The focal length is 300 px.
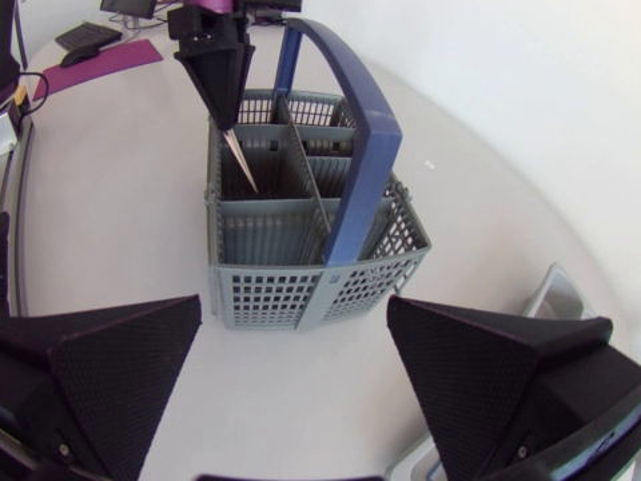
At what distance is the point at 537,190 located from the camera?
0.57 m

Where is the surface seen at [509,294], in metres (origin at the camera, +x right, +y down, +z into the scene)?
(0.264, 0.078, 0.360)

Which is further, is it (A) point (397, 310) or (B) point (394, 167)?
(B) point (394, 167)

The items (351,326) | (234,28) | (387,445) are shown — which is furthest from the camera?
(351,326)

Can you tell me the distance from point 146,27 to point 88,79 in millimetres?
485

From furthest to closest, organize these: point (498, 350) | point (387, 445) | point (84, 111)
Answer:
1. point (84, 111)
2. point (387, 445)
3. point (498, 350)

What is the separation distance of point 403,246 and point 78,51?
933 mm

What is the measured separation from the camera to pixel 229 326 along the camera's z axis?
9.81 inches

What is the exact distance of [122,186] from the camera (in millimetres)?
325

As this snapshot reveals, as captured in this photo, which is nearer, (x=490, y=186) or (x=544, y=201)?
(x=490, y=186)

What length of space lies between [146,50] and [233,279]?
0.80 m

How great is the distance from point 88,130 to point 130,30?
0.72 metres

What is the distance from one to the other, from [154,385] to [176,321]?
0.02 m

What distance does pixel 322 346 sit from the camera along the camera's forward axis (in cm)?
27.0

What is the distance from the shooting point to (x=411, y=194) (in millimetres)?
436

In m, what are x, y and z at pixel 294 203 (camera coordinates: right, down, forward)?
(-0.018, -0.025, 0.208)

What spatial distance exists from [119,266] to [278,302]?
0.19 m

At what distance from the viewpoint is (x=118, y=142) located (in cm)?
37.1

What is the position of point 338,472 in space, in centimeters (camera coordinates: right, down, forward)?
(1.9, 19.5, 20.1)

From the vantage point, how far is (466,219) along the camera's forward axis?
431 millimetres

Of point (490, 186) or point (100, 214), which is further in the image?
point (490, 186)

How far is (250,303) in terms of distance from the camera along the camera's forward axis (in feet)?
0.66

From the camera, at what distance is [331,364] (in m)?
0.26
